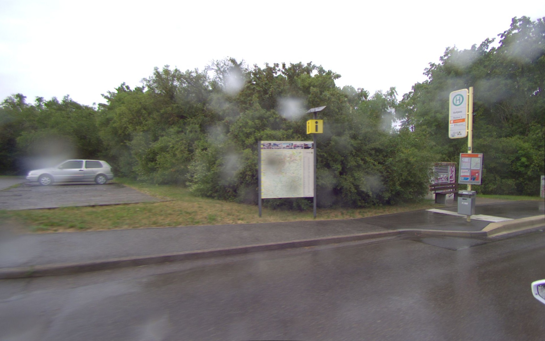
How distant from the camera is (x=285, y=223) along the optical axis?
779 cm

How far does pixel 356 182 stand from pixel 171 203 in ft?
18.1

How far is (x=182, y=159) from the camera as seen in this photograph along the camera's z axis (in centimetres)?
1243

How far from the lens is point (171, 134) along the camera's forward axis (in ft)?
43.3

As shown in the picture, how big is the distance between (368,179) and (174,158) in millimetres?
8279

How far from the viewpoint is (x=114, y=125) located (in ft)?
60.3

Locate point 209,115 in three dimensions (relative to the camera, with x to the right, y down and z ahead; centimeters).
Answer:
(-364, -308, 1569)

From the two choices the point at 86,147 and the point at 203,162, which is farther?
the point at 86,147

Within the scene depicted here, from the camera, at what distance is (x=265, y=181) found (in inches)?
302

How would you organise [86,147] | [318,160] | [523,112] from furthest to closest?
[86,147]
[523,112]
[318,160]

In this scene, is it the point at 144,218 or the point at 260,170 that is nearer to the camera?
the point at 144,218

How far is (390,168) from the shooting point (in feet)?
32.8

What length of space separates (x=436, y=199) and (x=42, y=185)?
17690mm

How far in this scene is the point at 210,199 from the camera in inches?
340

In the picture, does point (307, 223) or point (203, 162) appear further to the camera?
point (203, 162)

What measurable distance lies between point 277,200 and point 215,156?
2.90 m

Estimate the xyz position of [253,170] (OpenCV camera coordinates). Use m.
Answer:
(-0.65, -0.05, 8.73)

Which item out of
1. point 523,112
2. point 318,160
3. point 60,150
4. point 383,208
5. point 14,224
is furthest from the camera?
point 60,150

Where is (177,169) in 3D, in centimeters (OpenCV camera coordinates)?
(-432, -12, 1248)

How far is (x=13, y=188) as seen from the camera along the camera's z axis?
450 inches

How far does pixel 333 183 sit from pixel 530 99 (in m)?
24.9

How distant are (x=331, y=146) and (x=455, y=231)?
4.24 metres

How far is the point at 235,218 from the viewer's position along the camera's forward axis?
708 centimetres
